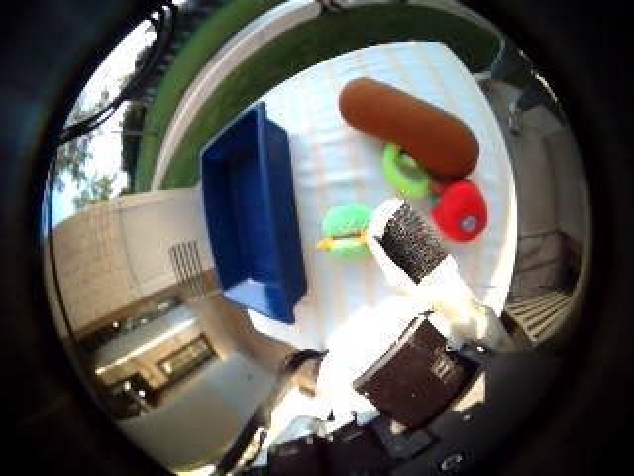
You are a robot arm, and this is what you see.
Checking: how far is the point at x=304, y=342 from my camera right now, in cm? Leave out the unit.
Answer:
38.4
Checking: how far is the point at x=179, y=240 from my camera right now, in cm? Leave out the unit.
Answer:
99.6
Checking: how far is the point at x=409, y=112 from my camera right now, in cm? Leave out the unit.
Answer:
10.7
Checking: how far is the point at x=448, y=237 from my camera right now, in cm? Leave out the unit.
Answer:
15.4
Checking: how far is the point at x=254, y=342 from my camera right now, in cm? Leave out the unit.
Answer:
226.9
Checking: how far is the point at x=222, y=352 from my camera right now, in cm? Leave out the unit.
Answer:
362.9
